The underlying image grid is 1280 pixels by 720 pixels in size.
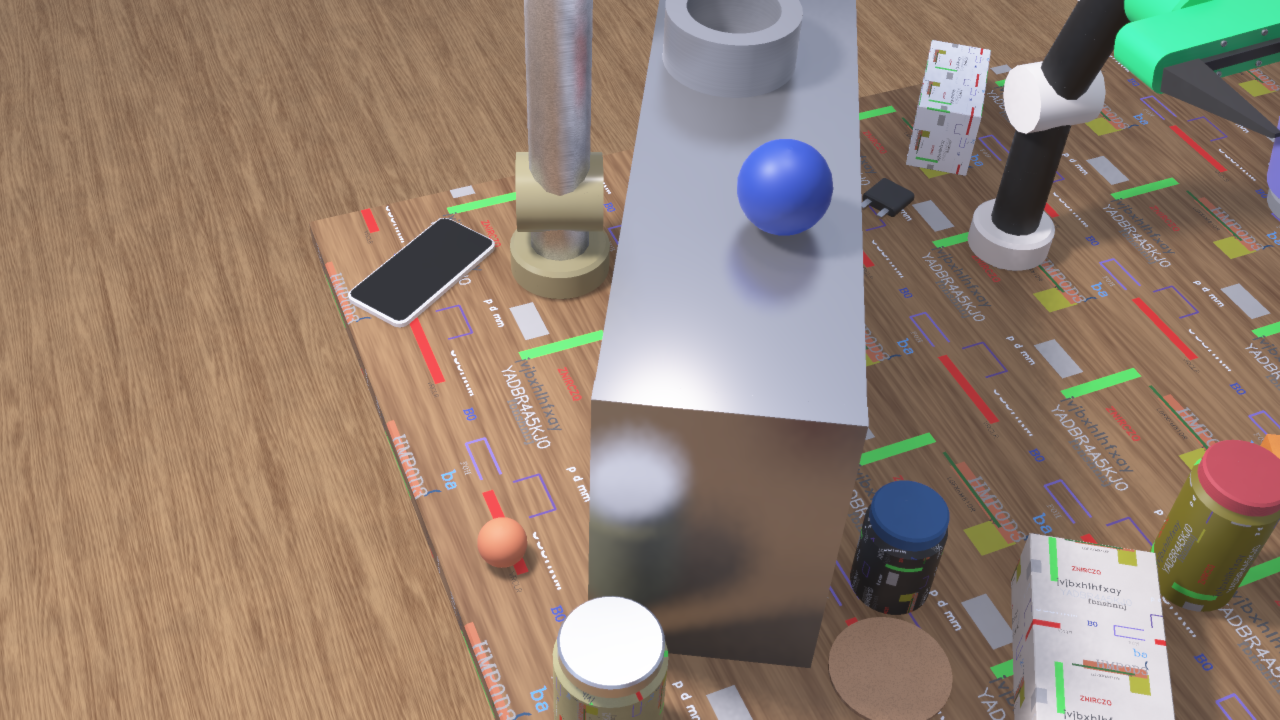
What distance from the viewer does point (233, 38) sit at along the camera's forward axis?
9.946 feet

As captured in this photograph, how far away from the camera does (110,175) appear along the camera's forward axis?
2.675 m

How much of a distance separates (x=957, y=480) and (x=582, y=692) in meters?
0.432

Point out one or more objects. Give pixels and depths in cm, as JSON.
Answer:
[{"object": "plug", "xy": [887, 198], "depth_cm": 140.5}, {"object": "jar", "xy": [610, 662], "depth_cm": 88.1}]

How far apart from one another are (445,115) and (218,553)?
46.11 inches

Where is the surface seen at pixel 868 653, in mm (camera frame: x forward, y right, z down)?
(1029, 175, 225)

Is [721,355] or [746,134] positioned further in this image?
[746,134]

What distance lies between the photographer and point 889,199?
1404 mm

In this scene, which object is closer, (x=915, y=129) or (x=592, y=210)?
(x=592, y=210)

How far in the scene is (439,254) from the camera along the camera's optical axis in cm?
132.6

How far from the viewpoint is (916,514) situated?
1.005 meters

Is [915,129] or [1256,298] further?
[915,129]

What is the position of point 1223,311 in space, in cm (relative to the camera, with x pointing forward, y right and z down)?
(132.2, 57.5, -4.8)

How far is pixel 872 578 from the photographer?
103.3 cm

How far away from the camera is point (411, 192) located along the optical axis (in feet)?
8.767

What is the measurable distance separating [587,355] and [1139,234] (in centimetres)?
60.4

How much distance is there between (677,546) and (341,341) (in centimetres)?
155.6

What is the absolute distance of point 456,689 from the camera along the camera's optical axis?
6.238 feet
